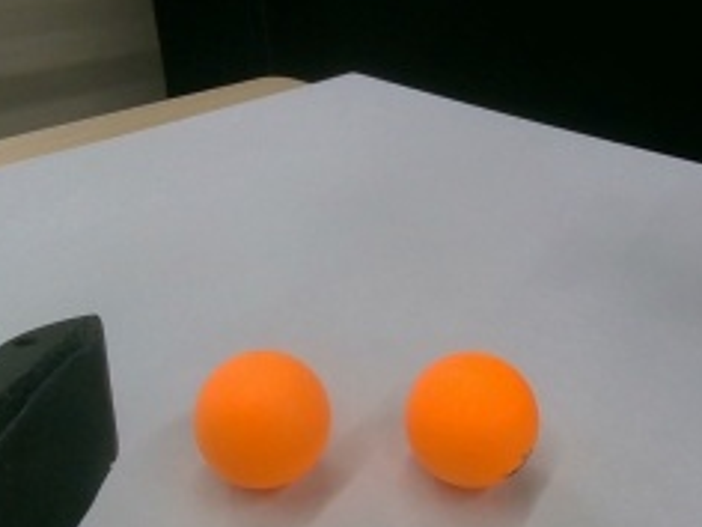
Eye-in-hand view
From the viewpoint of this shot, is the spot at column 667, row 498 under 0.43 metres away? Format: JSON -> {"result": true}
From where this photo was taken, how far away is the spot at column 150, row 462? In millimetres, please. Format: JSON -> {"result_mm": 199}
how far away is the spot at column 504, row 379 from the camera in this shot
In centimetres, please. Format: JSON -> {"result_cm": 18.4}
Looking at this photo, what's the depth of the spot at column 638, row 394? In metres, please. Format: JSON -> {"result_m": 0.240}
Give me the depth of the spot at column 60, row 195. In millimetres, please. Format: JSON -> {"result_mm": 354}
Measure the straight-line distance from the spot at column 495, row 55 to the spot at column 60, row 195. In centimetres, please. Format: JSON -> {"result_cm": 76.0}
